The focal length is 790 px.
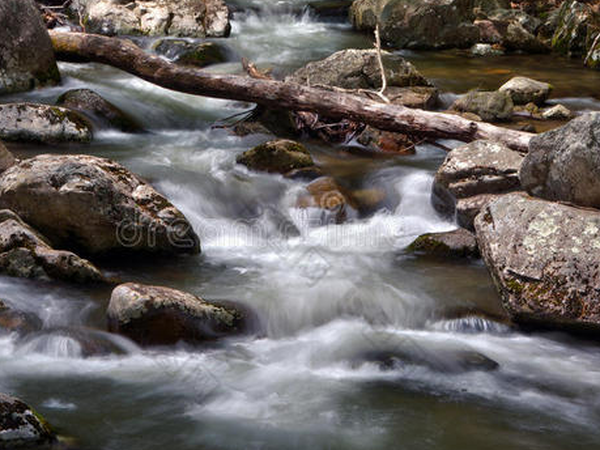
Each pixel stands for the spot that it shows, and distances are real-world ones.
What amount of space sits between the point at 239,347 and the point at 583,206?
2.89 meters

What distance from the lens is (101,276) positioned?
19.7 ft

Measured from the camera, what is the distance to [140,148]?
361 inches

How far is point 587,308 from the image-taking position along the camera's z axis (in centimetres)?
544

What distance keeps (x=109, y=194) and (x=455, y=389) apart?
122 inches

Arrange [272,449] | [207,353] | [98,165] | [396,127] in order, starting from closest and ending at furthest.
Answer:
[272,449] → [207,353] → [98,165] → [396,127]

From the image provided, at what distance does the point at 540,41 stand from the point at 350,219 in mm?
8581

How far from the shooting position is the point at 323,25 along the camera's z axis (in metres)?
15.9

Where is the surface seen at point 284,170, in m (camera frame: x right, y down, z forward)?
(-0.17, -0.57, 8.35)

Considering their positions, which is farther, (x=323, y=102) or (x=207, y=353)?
(x=323, y=102)

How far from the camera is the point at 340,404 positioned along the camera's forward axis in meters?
4.71

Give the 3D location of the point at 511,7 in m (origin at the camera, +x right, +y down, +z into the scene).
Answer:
(4.40, -4.53, 16.58)

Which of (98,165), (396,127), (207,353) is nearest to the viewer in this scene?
(207,353)

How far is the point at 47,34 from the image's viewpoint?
1038cm

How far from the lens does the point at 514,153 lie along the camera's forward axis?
7496 millimetres

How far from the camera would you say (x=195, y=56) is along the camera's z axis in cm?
1223

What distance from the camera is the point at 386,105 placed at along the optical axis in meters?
8.73

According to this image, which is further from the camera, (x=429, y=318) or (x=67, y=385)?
(x=429, y=318)

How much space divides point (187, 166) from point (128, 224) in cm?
240

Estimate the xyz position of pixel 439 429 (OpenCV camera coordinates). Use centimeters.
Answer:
(78, 114, 445)

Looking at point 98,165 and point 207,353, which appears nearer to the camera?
point 207,353

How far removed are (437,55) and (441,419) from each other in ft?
34.6

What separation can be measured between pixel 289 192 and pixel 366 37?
7.89 meters
